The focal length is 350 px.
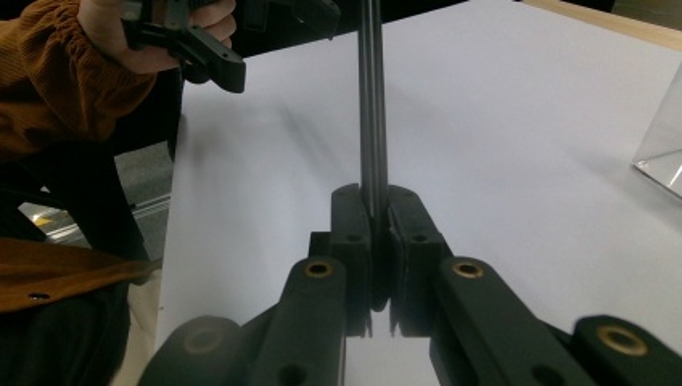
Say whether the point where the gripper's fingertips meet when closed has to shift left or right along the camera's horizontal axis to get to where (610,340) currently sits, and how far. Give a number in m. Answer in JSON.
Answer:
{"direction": "right", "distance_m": 0.032}

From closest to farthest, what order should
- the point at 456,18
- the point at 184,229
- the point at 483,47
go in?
the point at 184,229
the point at 483,47
the point at 456,18

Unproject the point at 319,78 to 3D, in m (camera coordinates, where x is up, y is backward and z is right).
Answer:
(0.139, -0.427, -0.026)

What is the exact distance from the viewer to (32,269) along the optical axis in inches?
12.64

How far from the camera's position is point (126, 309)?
12.06 inches

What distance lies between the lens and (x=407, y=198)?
0.097 m

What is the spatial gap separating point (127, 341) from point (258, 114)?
24.2cm

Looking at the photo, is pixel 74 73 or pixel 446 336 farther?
pixel 74 73

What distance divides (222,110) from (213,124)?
0.030 m

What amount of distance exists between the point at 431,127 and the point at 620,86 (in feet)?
0.575

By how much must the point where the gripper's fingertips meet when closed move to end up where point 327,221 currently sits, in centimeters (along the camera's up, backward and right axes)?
(-1.4, -13.4, -1.8)

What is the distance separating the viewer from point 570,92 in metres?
0.317

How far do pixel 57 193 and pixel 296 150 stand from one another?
1.086 feet

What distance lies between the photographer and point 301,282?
0.066 meters

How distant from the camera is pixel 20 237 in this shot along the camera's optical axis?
123.4 cm

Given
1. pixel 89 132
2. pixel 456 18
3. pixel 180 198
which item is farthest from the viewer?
pixel 456 18

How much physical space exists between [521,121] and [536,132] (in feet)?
0.062

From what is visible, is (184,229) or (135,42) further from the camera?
(184,229)

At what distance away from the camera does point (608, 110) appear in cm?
28.9

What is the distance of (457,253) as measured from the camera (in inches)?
8.24

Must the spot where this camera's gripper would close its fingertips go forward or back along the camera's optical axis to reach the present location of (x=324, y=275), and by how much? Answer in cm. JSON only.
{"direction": "back", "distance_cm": 4.4}

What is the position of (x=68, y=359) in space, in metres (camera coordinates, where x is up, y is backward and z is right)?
(-0.118, -0.244, -0.192)

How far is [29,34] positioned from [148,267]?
242mm

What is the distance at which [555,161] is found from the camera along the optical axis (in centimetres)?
25.4

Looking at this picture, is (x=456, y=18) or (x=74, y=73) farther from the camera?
(x=456, y=18)

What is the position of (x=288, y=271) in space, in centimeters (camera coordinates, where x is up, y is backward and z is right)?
(-5.0, -21.9, -3.2)

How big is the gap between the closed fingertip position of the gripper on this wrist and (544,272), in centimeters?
13.5
